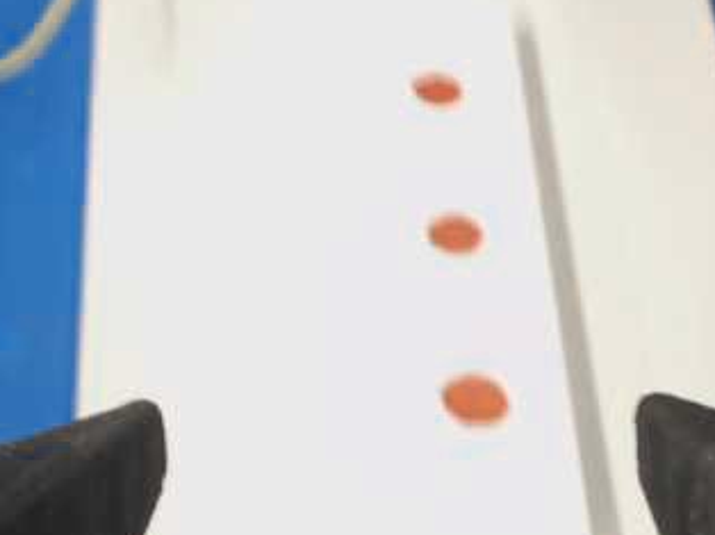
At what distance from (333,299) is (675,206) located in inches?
4.61

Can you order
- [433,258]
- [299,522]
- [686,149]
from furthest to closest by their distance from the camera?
[686,149] > [433,258] > [299,522]

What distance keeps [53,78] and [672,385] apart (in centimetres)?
21.9

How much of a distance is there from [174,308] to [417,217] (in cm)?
7.8

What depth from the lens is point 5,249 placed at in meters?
0.442

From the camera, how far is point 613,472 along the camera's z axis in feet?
1.338

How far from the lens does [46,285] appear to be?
1.427ft

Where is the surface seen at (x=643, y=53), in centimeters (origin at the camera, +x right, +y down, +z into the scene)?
(9.9, -7.4, 51.3)

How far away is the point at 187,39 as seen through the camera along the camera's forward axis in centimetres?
49.9

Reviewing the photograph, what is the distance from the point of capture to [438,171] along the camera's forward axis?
460 millimetres

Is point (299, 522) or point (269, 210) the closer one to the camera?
point (299, 522)

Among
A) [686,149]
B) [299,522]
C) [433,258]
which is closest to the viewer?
[299,522]

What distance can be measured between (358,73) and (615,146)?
87 millimetres

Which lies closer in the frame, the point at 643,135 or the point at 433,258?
the point at 433,258

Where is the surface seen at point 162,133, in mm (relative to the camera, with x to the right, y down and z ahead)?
(-61, -42, 474)

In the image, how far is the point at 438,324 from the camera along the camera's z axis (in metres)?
0.421

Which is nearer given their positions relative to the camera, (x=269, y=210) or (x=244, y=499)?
(x=244, y=499)

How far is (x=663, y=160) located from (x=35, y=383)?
0.213 meters

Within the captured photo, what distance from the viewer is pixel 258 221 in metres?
0.455

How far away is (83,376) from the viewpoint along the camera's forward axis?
416 millimetres

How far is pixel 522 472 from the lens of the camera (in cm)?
39.3

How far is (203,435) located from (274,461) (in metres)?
0.021

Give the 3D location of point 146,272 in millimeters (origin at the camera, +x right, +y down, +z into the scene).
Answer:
(-62, 1, 440)
